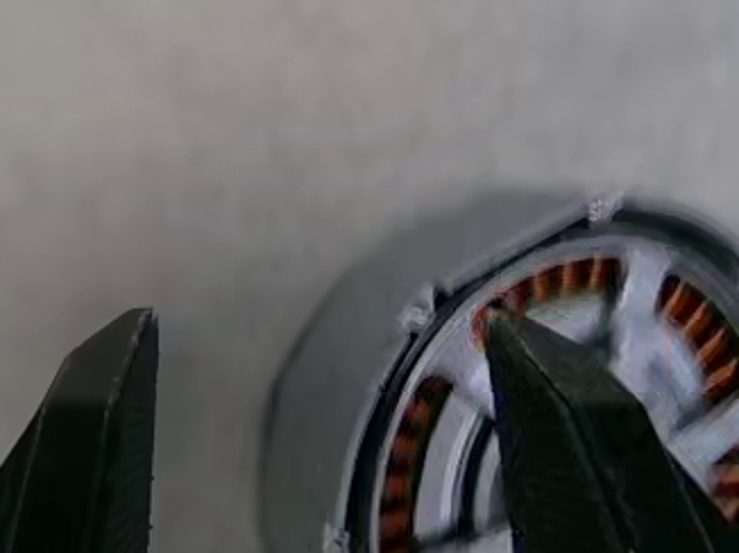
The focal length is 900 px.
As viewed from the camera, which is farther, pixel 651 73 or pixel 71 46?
pixel 651 73

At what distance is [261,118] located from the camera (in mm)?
124

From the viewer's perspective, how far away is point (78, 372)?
81 mm

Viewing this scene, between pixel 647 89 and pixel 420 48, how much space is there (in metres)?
0.047

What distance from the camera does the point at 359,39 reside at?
133 millimetres

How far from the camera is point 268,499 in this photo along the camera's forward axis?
0.126 metres

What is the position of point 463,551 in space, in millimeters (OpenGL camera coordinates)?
(12, -37, -128)

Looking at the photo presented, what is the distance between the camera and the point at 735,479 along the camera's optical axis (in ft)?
0.502

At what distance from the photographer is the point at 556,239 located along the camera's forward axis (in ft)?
0.427

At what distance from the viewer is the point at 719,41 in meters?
0.172

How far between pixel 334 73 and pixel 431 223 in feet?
0.090

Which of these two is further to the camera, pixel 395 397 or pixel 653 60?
pixel 653 60

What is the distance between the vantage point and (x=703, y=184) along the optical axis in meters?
0.171

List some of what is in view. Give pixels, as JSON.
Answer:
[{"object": "housing", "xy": [307, 424]}]

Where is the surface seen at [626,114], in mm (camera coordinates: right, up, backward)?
(43, 28, -161)

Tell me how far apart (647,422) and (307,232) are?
59mm
